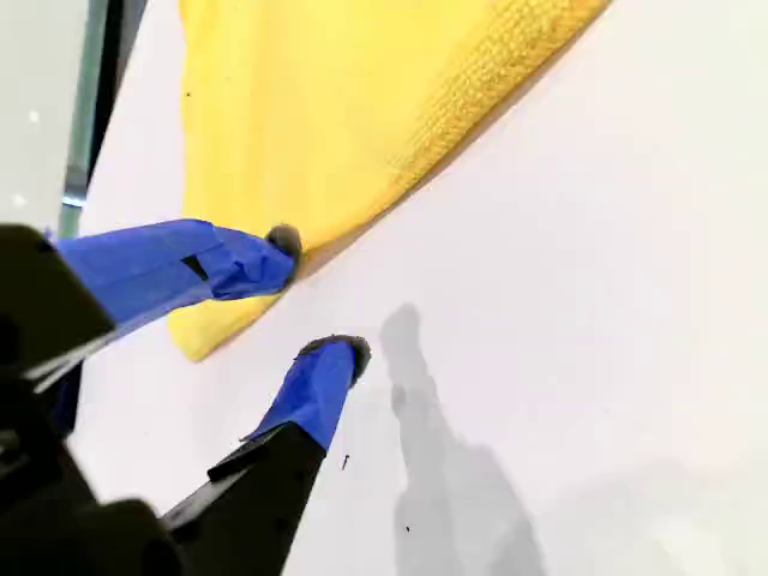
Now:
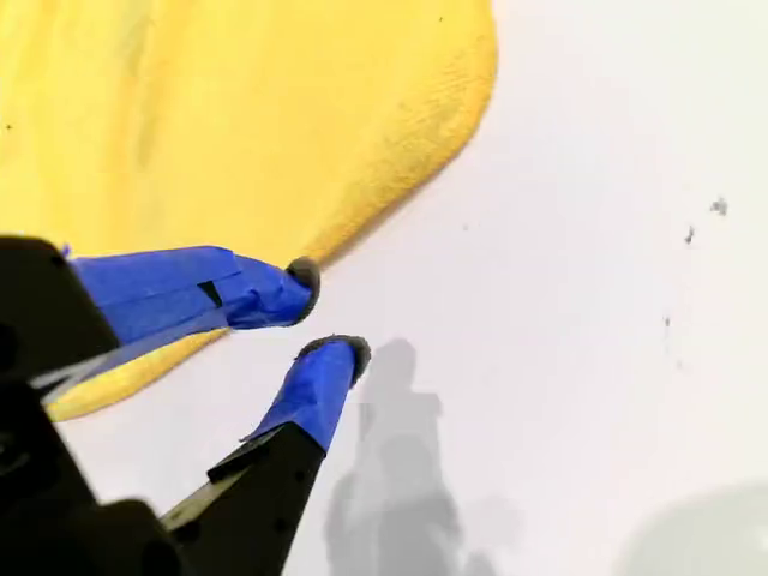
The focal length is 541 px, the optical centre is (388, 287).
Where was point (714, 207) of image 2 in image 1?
out of view
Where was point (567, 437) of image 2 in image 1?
out of view
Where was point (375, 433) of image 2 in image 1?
[505, 279]
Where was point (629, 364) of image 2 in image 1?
out of view
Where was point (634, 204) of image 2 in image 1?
out of view
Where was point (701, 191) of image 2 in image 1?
out of view
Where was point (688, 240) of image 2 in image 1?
out of view
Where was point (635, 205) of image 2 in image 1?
out of view
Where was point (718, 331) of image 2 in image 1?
out of view
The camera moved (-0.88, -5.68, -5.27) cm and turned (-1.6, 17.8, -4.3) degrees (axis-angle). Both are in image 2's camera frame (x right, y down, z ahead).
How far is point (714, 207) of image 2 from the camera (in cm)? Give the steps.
In image 1: out of view, so can't triangulate
Depth by eye: about 14.4 cm
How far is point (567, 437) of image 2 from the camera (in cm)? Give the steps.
In image 1: out of view, so can't triangulate
Depth by eye: about 15.6 cm
